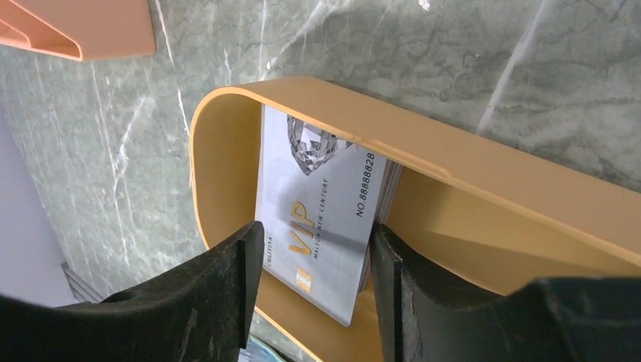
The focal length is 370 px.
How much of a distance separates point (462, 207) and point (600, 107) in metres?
0.051

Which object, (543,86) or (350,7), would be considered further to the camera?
(350,7)

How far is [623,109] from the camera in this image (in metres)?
0.094

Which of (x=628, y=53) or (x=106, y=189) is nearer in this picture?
(x=628, y=53)

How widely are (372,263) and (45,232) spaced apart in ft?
2.320

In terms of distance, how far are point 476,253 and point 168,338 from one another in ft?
0.359

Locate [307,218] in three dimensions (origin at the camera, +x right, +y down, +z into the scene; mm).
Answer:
(-5, 15, 148)

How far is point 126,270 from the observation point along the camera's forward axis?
0.431 m

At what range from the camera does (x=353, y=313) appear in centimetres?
15.2

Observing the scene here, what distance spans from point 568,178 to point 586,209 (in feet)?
0.053

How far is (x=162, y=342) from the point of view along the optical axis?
61mm

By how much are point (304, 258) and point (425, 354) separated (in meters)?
0.096

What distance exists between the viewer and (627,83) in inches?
3.60

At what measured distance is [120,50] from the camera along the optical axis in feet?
0.697

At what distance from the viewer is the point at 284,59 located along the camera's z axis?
16.3cm

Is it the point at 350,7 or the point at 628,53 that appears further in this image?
the point at 350,7

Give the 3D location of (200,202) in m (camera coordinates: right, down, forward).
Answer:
(-0.055, 0.010, 0.168)

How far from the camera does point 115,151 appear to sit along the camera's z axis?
0.325 metres

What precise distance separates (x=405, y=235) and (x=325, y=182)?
1.69 inches

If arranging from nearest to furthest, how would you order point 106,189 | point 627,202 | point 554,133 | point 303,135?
point 627,202
point 554,133
point 303,135
point 106,189

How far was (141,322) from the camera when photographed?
0.055 meters

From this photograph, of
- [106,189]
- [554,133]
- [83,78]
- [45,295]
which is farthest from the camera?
[45,295]

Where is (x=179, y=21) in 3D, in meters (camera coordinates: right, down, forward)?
(-0.078, -0.088, 0.203)
